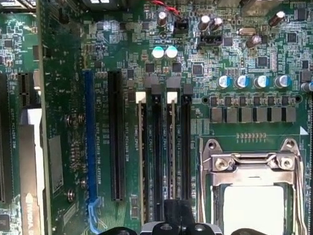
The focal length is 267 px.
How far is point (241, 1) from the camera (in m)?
0.175
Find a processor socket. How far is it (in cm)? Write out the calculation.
Position in the image: (253, 194)
Endpoints: (199, 193), (303, 193)
Apparent size = 303 - 199 = 104 px
Real size ≈ 7.5 cm
Distance from the camera = focal length · real size / apparent size = 267 · 7.5 / 104 = 19.3 cm
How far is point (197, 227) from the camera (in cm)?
11.2
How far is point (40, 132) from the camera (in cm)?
12.1
